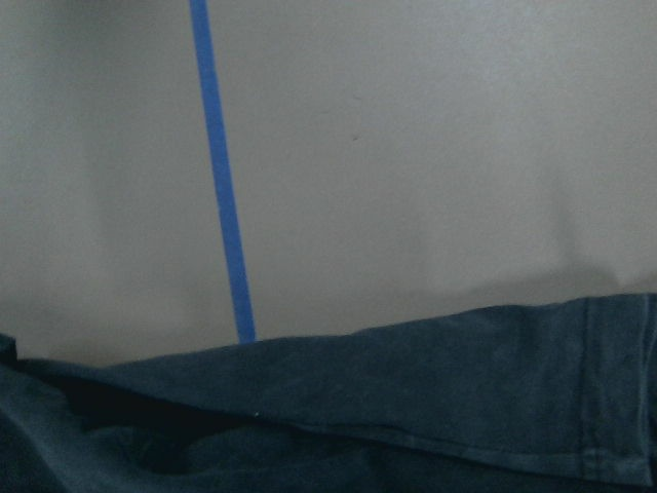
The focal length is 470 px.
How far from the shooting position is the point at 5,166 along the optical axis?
0.899 ft

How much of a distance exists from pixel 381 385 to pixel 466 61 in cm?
16.3

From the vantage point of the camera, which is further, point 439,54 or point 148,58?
point 148,58

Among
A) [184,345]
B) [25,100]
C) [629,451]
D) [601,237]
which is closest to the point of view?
[629,451]

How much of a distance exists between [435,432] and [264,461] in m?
0.074

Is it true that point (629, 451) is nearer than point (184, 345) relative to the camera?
Yes

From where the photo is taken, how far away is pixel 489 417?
0.207 m

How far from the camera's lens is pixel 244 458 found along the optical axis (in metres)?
0.198

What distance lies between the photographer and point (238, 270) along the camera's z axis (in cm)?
24.9

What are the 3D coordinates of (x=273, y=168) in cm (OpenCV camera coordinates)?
(-3.0, -4.0, 24.9)

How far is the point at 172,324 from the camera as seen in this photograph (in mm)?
253

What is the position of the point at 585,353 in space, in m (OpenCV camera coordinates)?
(0.108, 0.046, 0.200)

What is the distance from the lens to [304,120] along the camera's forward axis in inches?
9.76

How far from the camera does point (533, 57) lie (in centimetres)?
23.2

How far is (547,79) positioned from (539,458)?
0.572ft

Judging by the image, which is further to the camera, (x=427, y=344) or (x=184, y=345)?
(x=184, y=345)

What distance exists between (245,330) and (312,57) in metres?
0.147

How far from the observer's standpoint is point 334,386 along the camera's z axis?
0.213 metres

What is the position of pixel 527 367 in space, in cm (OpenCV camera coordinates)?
(8.7, 5.4, 20.9)

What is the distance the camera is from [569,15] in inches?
9.08

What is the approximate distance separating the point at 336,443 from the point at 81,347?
0.151 meters

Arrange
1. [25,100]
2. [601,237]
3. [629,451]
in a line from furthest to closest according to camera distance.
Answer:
[25,100], [601,237], [629,451]

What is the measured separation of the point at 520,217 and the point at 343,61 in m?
0.120
